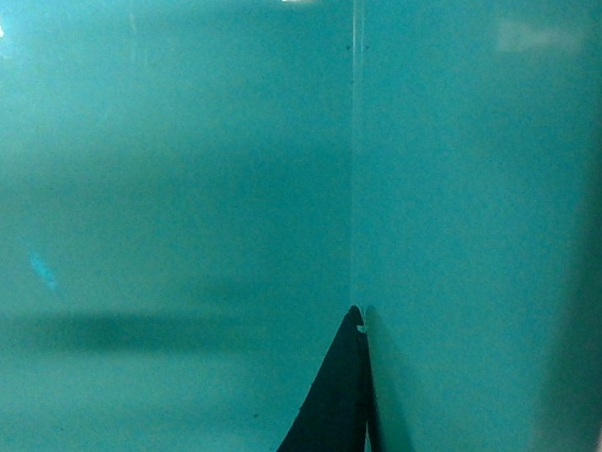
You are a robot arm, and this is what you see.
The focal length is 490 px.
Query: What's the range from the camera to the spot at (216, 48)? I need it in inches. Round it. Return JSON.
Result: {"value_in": 5}
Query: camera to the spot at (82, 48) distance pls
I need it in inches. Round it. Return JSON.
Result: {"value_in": 5}
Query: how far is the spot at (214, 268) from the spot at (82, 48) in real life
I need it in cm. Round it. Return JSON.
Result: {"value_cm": 7}
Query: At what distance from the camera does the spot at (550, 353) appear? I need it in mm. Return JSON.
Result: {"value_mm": 49}
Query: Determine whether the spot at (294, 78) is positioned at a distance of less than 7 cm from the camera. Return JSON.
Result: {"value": false}
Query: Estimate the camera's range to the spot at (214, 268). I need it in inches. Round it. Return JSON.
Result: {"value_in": 6}
